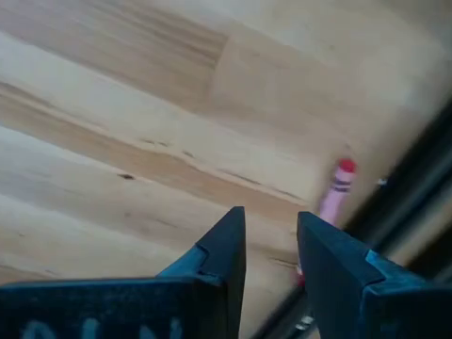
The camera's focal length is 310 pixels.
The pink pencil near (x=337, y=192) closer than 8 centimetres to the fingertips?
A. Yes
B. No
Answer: A.
